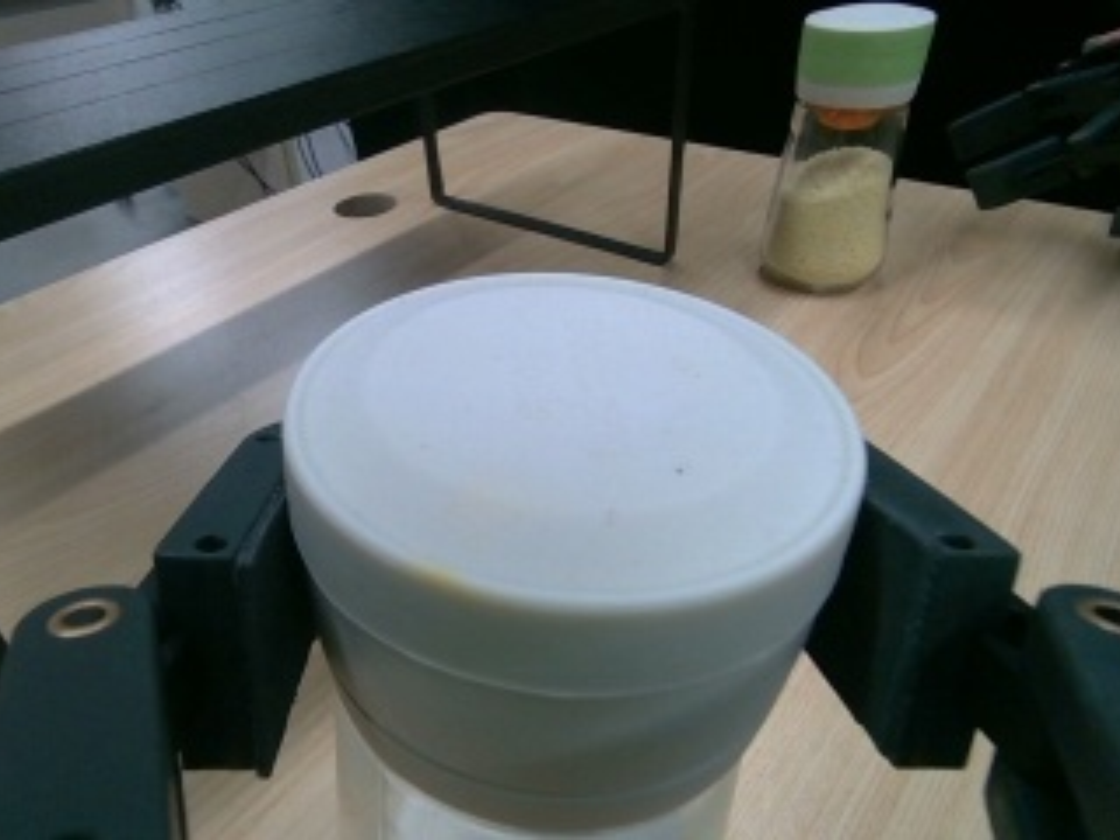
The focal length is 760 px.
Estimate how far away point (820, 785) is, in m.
0.208
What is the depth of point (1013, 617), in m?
0.072
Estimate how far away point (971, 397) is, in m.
0.340
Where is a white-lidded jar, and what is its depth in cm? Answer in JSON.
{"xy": [572, 540], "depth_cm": 6.3}
